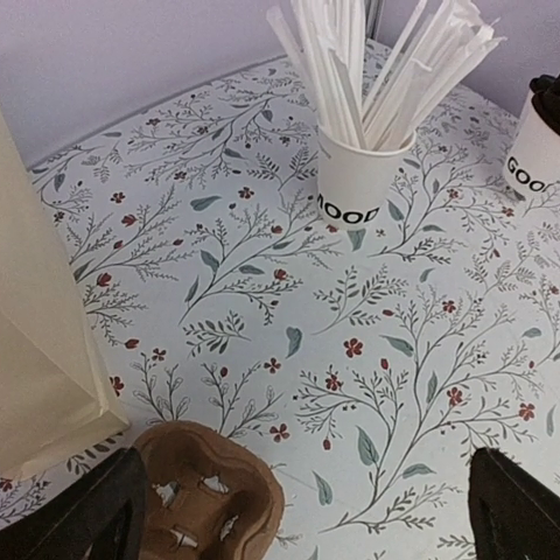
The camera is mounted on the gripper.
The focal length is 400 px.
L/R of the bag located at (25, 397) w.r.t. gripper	Left.
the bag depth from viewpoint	16.3 cm.
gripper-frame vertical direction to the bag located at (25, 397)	Down.
